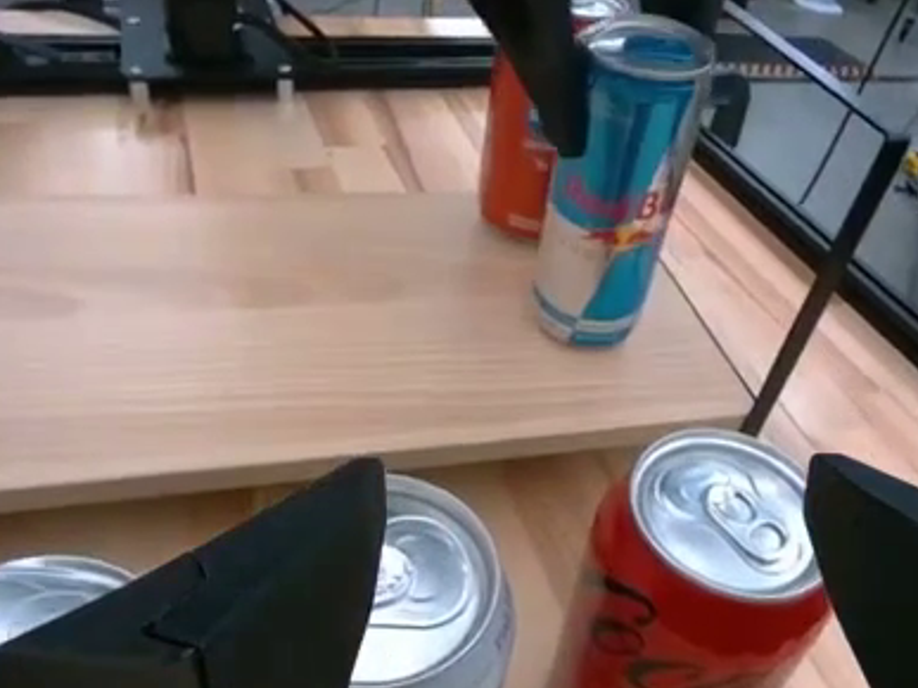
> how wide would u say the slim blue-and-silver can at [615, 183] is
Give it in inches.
2.0 in
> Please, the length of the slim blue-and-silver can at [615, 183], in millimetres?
Maybe 138 mm.
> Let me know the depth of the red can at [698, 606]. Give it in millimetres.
Roughly 176 mm from the viewpoint.
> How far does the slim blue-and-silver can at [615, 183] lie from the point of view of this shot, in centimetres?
30.1 cm from the camera.
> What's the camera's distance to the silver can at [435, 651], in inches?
6.2 in from the camera.
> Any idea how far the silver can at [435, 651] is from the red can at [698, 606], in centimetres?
roughly 6.1 cm
